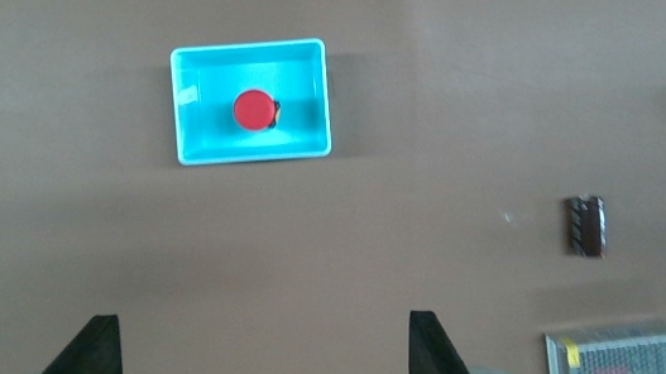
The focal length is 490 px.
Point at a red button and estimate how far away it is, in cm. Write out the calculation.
Position in the image: (253, 109)
Edge pixels: (234, 110), (276, 110)
Size in pixels = 276 - 234 = 42 px
Actual size ~ 3.8 cm
Distance = focal length * actual size / size in pixels = 490 * 3.8 / 42 = 44.3 cm
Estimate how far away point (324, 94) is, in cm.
45.2
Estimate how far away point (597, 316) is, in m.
0.529
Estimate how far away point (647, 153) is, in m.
0.522
